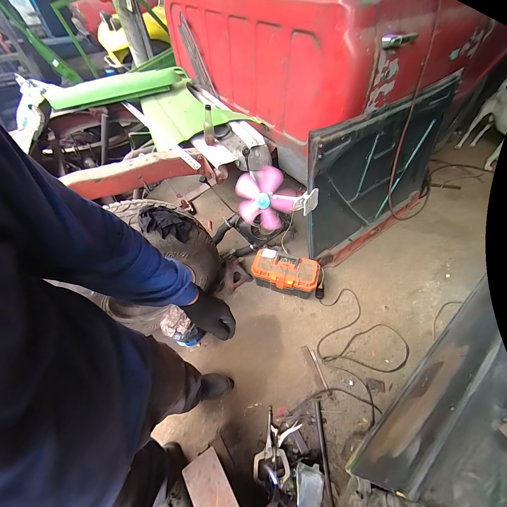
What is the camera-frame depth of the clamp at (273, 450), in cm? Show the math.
Opposite edges: (272, 407), (256, 482)
True span parallel to the image plane ≈ 33.1 cm
Span in the image = √((272 - 256)² + (482 - 407)²) = 77 px
Focal length ≈ 230 px
Depth = focal length × true span / span in the image = 230 × 33.1 / 77 = 98.9 cm
